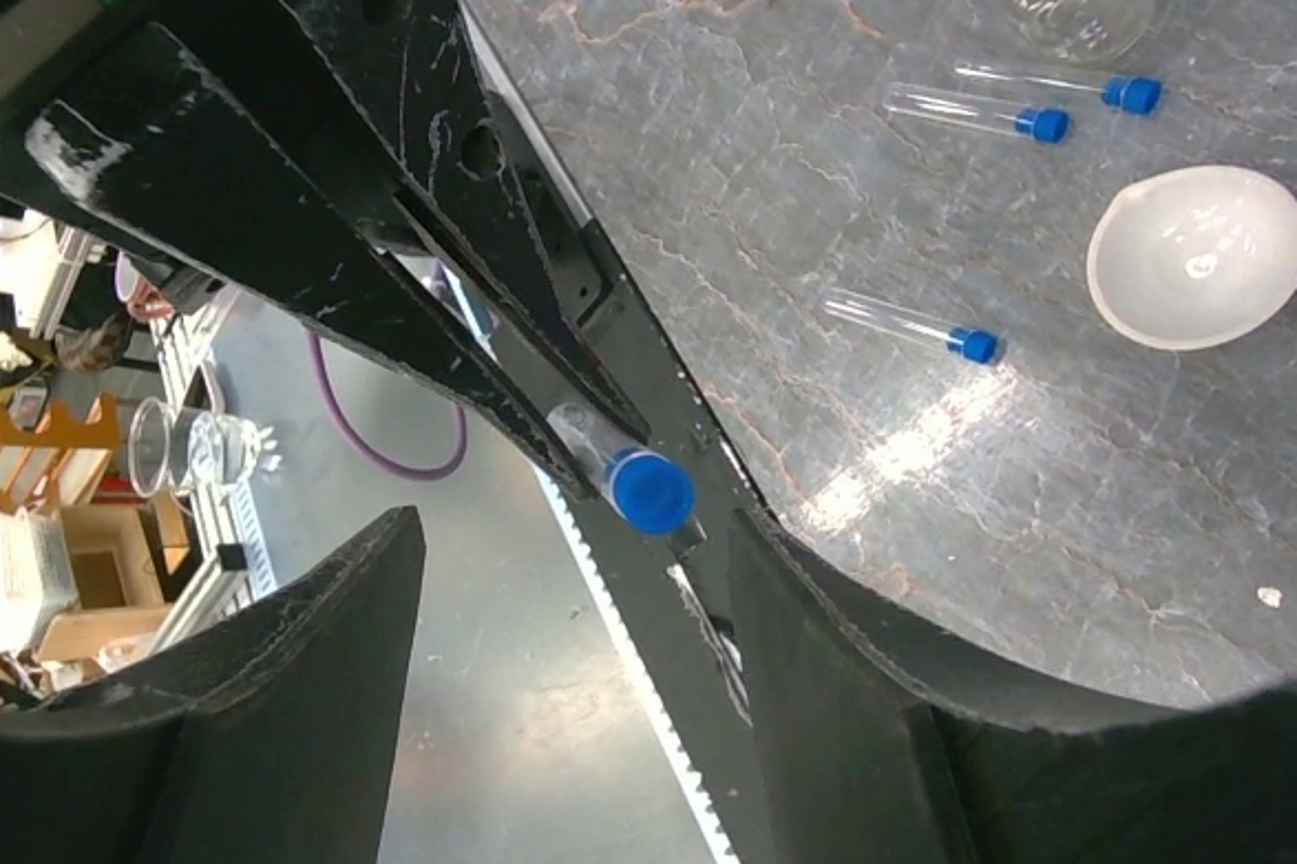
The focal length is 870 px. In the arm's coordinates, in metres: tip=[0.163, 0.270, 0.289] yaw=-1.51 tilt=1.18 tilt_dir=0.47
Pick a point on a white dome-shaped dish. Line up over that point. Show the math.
White dome-shaped dish: at (1192, 261)
Where the gripper would land: (1050, 529)
Offset right in the image ≈ 0.060 m
Offset up in the image ≈ 0.095 m
Image right, in the arm's axes = (cos(yaw), sin(yaw)) = (cos(-1.51), sin(-1.51)) = (0.061, -0.998)
Image up, in the arm's axes = (-sin(yaw), cos(yaw)) = (0.998, 0.061)
Move = offset right * image right + offset up * image up = 0.060 * (0.061, -0.998) + 0.095 * (0.998, 0.061) = (0.098, -0.054) m
Goal = tip + move = (0.163, 0.270) + (0.098, -0.054) = (0.261, 0.216) m
Length of the move = sqrt(0.098^2 + (-0.054)^2) = 0.112 m
Lined up already (within 0.02 m)? 0.112 >= 0.02, so no
